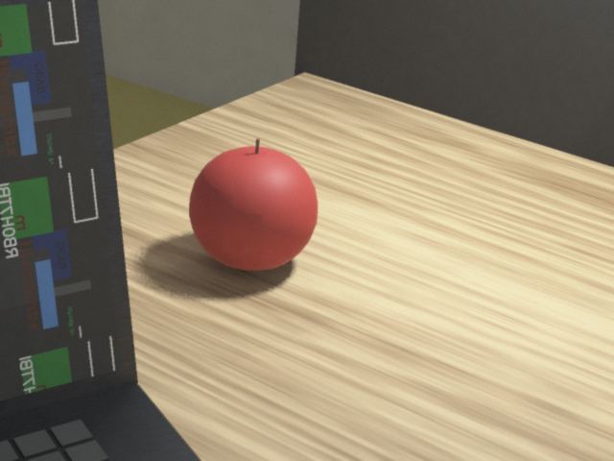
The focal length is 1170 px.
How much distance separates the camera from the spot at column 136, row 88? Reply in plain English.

Looks like 330.4 centimeters.

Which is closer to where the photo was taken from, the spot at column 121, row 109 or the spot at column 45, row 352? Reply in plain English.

The spot at column 45, row 352 is nearer the lens.

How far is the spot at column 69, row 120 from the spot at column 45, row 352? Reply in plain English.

It comes to 11.9 centimeters.

